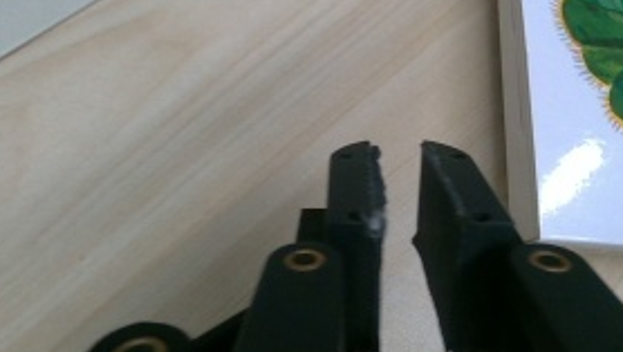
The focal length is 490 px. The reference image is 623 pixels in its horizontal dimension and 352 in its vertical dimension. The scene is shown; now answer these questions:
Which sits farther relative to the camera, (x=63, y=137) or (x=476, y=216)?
(x=63, y=137)

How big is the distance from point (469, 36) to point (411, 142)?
5.0 centimetres

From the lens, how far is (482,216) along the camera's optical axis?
0.257 feet

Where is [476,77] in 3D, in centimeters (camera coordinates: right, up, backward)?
(6.0, 3.6, -17.0)

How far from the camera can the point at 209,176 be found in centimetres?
15.1

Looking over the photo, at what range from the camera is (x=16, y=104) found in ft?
0.49

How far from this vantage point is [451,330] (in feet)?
0.27

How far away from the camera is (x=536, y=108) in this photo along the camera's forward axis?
0.14m

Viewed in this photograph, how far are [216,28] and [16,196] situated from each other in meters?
0.08

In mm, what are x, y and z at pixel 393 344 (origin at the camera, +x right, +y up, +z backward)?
(24, -49, -144)

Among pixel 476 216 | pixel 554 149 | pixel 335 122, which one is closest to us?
pixel 476 216

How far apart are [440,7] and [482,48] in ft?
0.07

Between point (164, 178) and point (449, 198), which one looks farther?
point (164, 178)

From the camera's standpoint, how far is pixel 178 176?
0.15 meters

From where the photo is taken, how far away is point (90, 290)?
0.460 feet

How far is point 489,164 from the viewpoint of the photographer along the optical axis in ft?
0.53

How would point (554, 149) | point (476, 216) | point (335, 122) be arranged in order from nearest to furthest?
point (476, 216) → point (554, 149) → point (335, 122)

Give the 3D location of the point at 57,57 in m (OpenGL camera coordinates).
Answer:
(-0.078, 0.037, -0.156)

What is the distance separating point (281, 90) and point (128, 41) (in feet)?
0.17

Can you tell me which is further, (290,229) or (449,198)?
(290,229)

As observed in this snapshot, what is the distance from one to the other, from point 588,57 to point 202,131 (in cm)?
12.6

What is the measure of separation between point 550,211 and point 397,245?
4.6cm

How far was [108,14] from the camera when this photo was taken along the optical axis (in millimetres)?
161
